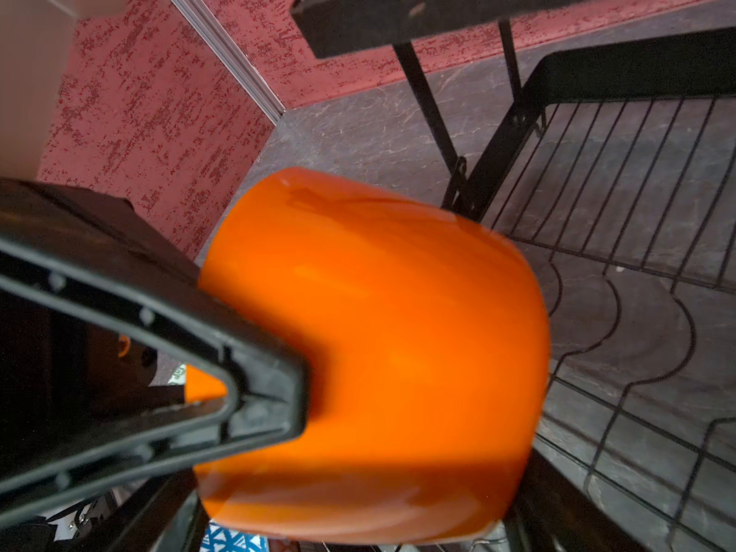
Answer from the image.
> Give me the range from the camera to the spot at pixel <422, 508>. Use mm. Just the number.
72
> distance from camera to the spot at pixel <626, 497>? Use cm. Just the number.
19.7
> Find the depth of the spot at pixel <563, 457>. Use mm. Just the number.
218
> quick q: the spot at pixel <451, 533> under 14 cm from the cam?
yes
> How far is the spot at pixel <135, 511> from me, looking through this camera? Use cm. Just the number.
6.3
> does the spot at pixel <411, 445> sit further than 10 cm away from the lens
no
